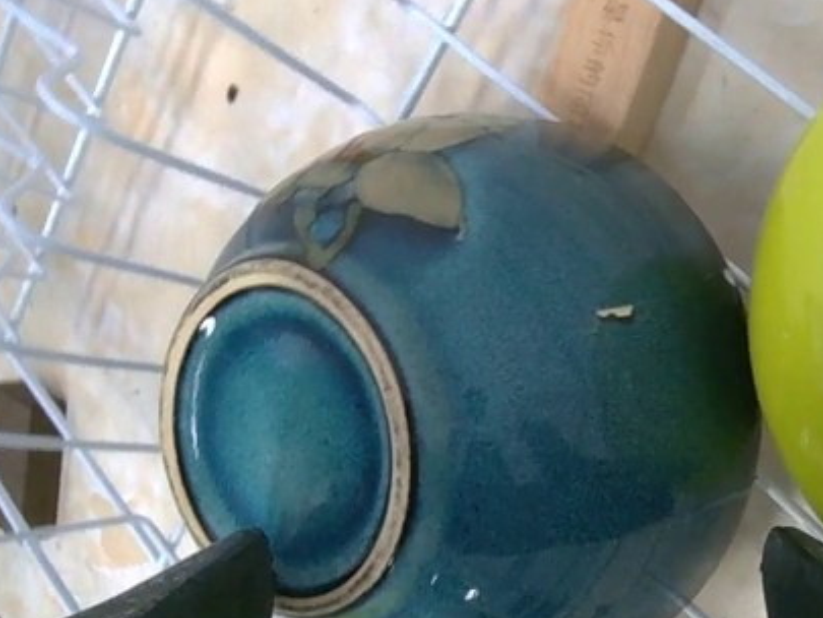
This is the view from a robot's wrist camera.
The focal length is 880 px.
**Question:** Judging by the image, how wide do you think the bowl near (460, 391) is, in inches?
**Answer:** Around 4.1 in.

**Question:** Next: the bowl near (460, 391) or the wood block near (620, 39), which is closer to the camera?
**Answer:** The bowl.

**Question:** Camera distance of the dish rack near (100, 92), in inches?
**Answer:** Around 12.3 in.

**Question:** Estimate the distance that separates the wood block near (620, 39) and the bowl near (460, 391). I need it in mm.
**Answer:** Around 104 mm.

